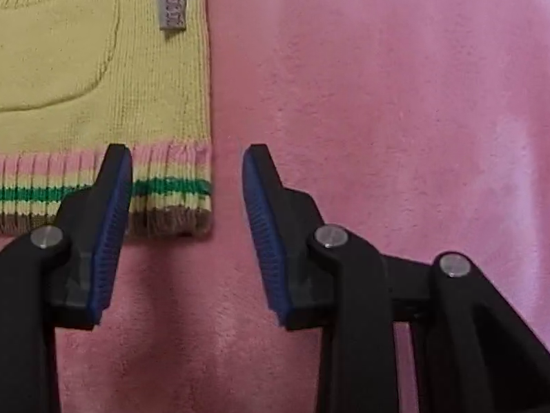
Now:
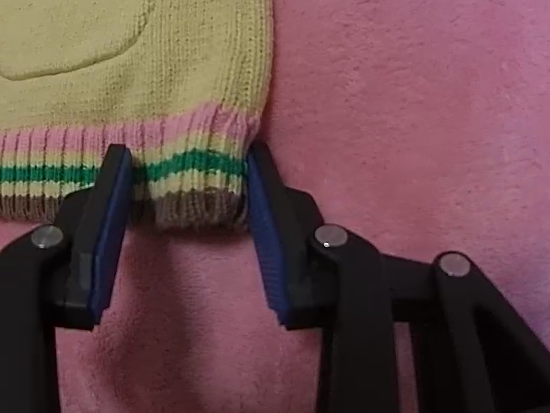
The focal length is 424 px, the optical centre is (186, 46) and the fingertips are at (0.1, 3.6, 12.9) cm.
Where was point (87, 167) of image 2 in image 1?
[52, 188]
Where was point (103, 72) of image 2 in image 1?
[69, 109]
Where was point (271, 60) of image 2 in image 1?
[208, 101]
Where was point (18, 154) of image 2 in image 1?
out of view
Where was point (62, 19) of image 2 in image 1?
[32, 62]
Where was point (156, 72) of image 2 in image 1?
[113, 110]
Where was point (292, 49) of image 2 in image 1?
[226, 93]
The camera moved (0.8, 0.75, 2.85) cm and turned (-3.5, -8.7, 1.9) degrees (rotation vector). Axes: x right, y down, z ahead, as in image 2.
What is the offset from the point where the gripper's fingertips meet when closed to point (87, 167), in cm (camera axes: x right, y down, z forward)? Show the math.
Same point in image 1: (52, 188)
Lens distortion: too large to triangulate
Estimated depth ≈ 12.8 cm
Right of the camera ≈ -3.2 cm
Down from the camera ≈ 3.8 cm
Offset = (right, down, depth) − fingertips = (-3.2, 3.8, 12.8) − (0.1, 3.6, 12.9) = (-3.3, 0.2, -0.1) cm
If I closed now, would that point be between the fingertips? maybe
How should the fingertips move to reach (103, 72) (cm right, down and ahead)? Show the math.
Same point in image 1: (69, 109)
Lens distortion: small
Corrected for the turn = (69, 109) rotated by (3.5, 8.7, -1.9) degrees = (138, 84)
Shift in x = 138 − 103 = 35 px
Pixels from centre = 138 − 186 = -48 px
Depth = (focal length × move right − pixels from centre × move ahead) / shift = (424 × 0.8 − (-48) × 2.85) / 35 = (339.2 − (-136.8)) / 35 = 476 / 35 = 13.6 cm
Right of the camera = (x − centre x) × depth / focal length = (103 − 186) × 13.6 / 424 = -2.7 cm
Down from the camera = (y − centre y) × depth / focal length = (72 − 46) × 13.6 / 424 = 0.8 cm
Offset = (right, down, depth) − fingertips = (-2.7, 0.8, 13.6) − (0.1, 3.6, 12.9) = (-2.8, -2.8, 0.7) cm
If I closed now, would that point be between the fingertips? no
